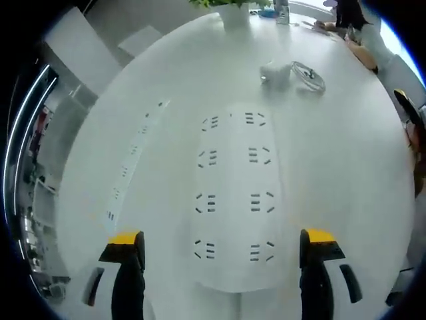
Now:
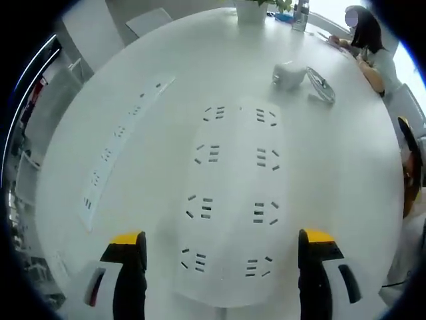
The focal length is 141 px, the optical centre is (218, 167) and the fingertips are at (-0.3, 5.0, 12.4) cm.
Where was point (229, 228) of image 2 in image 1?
[231, 217]
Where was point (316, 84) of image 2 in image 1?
[302, 76]
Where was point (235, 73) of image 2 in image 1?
[226, 80]
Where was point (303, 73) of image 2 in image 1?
[288, 68]
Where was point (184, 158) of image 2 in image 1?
[189, 165]
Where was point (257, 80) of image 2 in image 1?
[248, 83]
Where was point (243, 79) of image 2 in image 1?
[235, 85]
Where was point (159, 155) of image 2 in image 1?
[169, 165]
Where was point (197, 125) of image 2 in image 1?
[197, 136]
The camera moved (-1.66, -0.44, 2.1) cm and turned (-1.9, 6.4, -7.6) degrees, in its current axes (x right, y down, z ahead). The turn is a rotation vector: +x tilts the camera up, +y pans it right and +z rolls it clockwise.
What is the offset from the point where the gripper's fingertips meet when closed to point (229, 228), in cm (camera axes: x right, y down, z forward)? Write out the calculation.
Match in image 1: (231, 217)
Lens distortion: too large to triangulate
Estimated depth ≈ 9.9 cm
Right of the camera ≈ 0.9 cm
Down from the camera ≈ 4.6 cm
Offset = (right, down, depth) − fingertips = (0.9, 4.6, 9.9) − (-0.3, 5.0, 12.4) = (1.2, -0.4, -2.5) cm
Between the fingers? maybe
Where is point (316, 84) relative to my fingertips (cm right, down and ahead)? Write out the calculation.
Match in image 1: (302, 76)
Lens distortion: too large to triangulate
Estimated depth ≈ 15.9 cm
Right of the camera ≈ 16.0 cm
Down from the camera ≈ -13.5 cm
Offset = (right, down, depth) − fingertips = (16.0, -13.5, 15.9) − (-0.3, 5.0, 12.4) = (16.3, -18.5, 3.5) cm
Between the fingers? no
